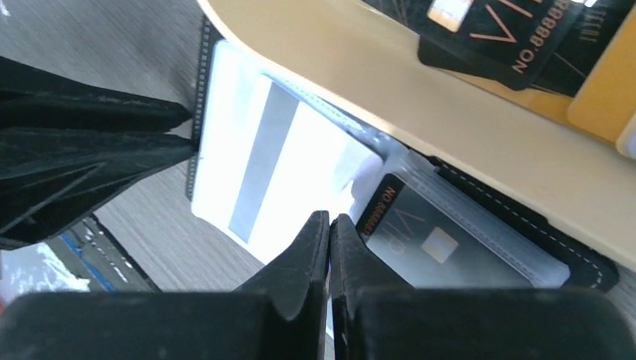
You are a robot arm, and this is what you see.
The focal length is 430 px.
[INFO] farthest of pixel 624,59 and pixel 360,224: Pixel 360,224
[INFO] foreground pick, pixel 290,182 vs pixel 633,62: Pixel 633,62
[INFO] pixel 320,275 camera distance: 0.09 m
[INFO] depth of pixel 329,147: 0.15 m
[INFO] pixel 593,171 depth (from camera): 0.09 m
[INFO] Euclidean pixel 624,59–pixel 360,224: 0.09 m
[INFO] distance pixel 290,182 to pixel 320,275: 0.08 m
